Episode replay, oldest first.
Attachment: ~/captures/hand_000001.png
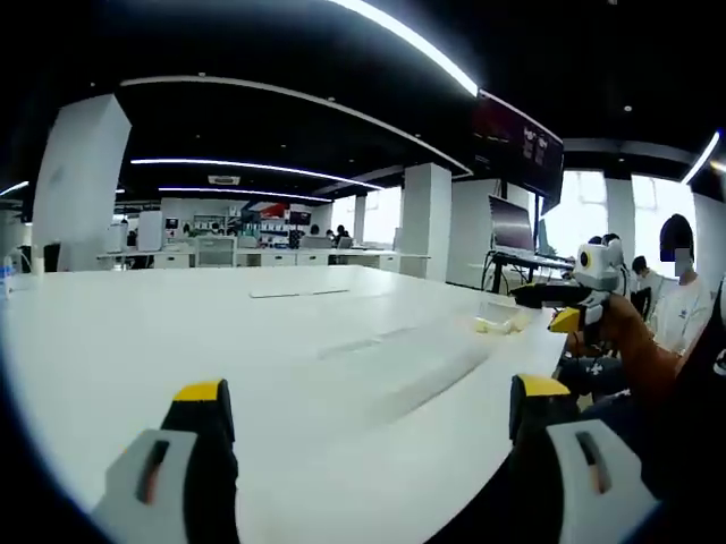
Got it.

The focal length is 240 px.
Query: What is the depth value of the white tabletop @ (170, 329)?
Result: The depth of the white tabletop @ (170, 329) is 0.28 metres.
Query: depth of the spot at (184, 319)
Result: From the lens, the spot at (184, 319) is about 0.33 metres away.
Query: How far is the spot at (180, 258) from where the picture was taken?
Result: The spot at (180, 258) sits 1.77 metres from the camera.
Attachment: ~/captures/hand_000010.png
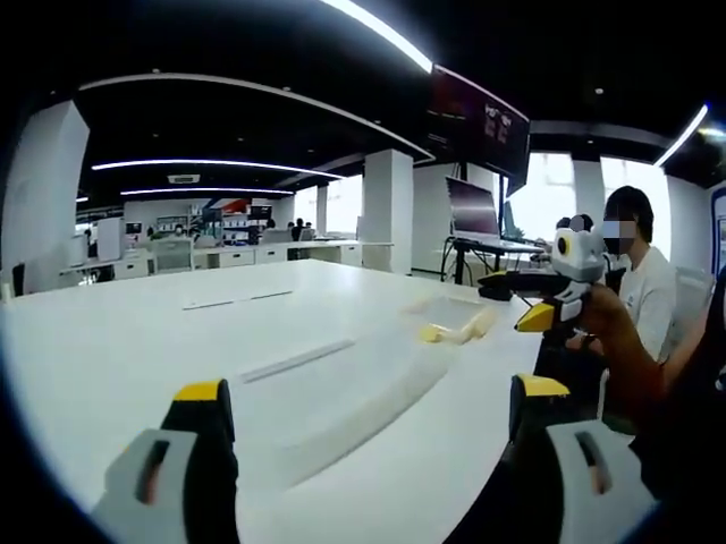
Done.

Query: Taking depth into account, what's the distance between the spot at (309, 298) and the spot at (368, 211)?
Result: Measured point to point, the spot at (309, 298) and the spot at (368, 211) are 4.31 metres apart.
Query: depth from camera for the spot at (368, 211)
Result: In camera coordinates, the spot at (368, 211) has a depth of 4.69 metres.
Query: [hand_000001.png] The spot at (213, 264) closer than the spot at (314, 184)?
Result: yes
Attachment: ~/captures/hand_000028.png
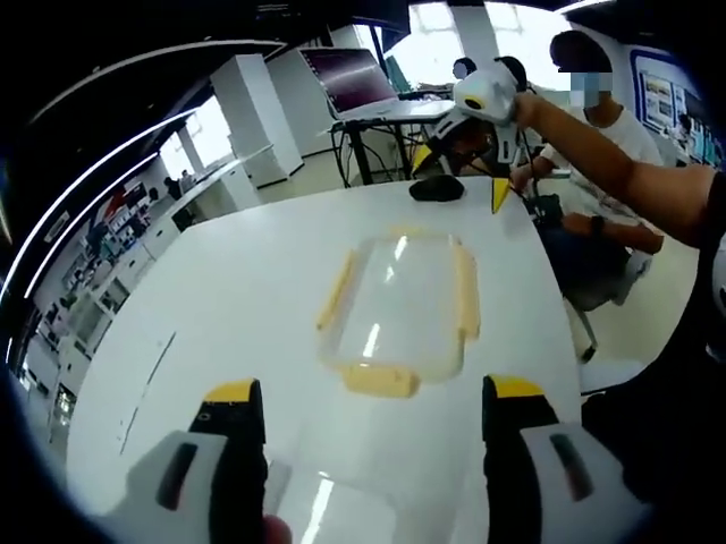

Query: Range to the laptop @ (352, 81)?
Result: The laptop @ (352, 81) lies at roughly 0.51 metres from the camera.
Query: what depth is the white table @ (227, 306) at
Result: In camera coordinates, the white table @ (227, 306) has a depth of 0.34 metres.
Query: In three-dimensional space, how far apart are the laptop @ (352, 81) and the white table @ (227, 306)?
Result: Measured in 3D, the distance from the laptop @ (352, 81) to the white table @ (227, 306) is 0.64 metres.
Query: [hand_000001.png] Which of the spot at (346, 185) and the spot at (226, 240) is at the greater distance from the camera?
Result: Comparing the spot at (346, 185) with the spot at (226, 240), the object at greater depth is the spot at (346, 185).
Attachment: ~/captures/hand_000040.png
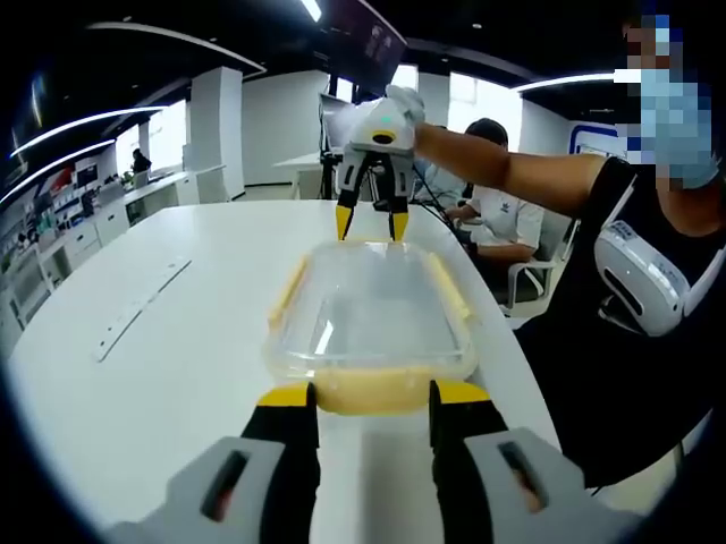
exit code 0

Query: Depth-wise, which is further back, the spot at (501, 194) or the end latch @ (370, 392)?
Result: Measured from the camera, the farther of the spot at (501, 194) and the end latch @ (370, 392) is the spot at (501, 194).
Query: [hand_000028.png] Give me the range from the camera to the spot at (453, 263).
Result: The photo places the spot at (453, 263) at a depth of 0.28 metres.
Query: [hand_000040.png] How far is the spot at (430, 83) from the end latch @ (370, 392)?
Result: Measured in 3D, the distance from the spot at (430, 83) to the end latch @ (370, 392) is 5.16 metres.
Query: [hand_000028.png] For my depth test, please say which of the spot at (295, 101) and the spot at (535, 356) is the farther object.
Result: Of the spot at (295, 101) and the spot at (535, 356), the one sitting further away is the spot at (295, 101).
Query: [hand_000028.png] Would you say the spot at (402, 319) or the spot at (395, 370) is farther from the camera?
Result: Of the spot at (402, 319) and the spot at (395, 370), the one sitting further away is the spot at (402, 319).
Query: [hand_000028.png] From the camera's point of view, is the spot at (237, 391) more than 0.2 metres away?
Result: no
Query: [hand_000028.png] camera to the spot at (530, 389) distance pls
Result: The range from the camera to the spot at (530, 389) is 0.07 metres.
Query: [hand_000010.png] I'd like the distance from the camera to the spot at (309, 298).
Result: The spot at (309, 298) sits 0.56 metres from the camera.
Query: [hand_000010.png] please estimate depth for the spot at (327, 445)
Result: From the look of it, the spot at (327, 445) is 0.15 metres from the camera.
